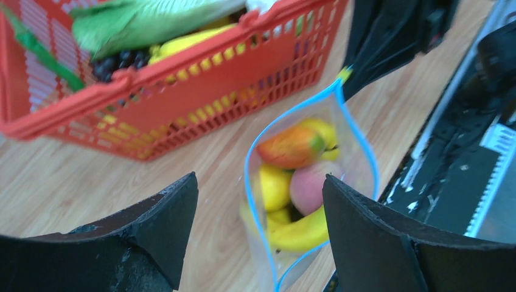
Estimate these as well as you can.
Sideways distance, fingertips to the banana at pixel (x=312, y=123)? 5.4 cm right
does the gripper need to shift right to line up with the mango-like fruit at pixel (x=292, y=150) Yes
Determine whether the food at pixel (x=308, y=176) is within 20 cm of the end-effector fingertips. Yes
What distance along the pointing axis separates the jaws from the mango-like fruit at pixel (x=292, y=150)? 10.0 cm
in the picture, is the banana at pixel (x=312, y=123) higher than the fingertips Yes
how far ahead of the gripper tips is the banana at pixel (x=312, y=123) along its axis 11.9 cm
